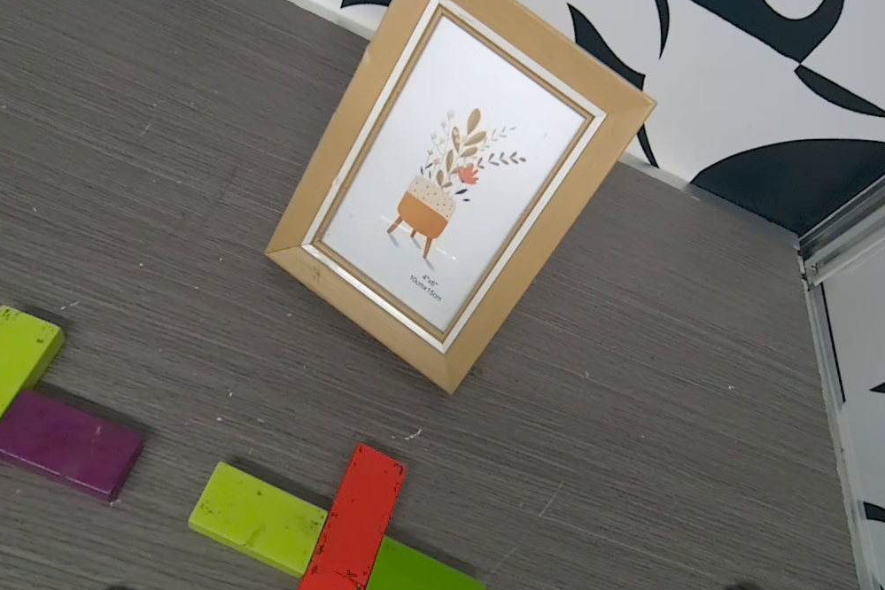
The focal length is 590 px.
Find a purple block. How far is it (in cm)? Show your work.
Location: (44, 437)
Endpoints: (2, 418), (129, 469)
Span in the image = sqrt((129 - 2)^2 + (469 - 418)^2) = 137 px
Physical span: about 6.1 cm
Depth = focal length * physical span / span in the image = 590 * 6.1 / 137 = 26.3 cm
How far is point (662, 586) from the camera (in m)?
0.353
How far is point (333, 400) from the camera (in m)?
0.345
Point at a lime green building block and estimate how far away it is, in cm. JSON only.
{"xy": [416, 588], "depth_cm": 29.6}
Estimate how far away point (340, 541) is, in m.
0.293
